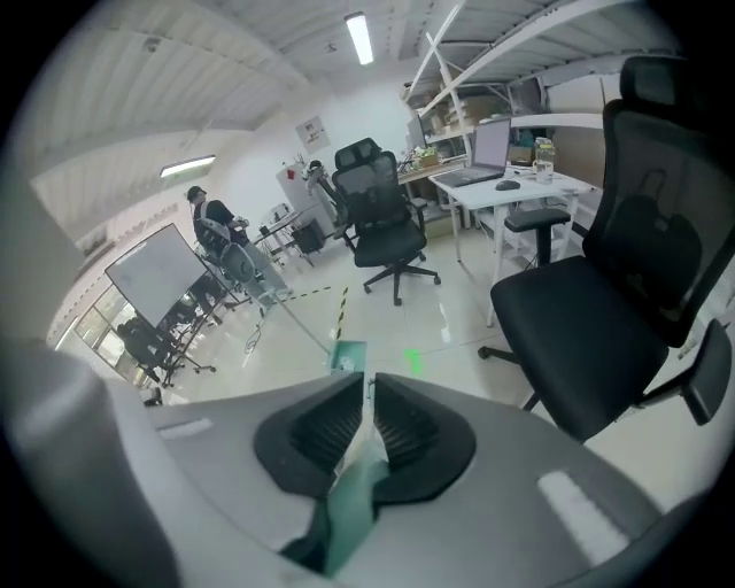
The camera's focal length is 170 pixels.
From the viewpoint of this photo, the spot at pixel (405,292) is 1.424 metres away.
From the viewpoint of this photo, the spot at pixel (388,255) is 1.089 metres away.
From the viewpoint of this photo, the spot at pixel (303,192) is 2.881 metres away.
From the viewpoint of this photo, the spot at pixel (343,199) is 1.333 metres away.
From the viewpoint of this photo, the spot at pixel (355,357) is 1.124 metres away.
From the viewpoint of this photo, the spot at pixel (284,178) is 2.663 metres away.
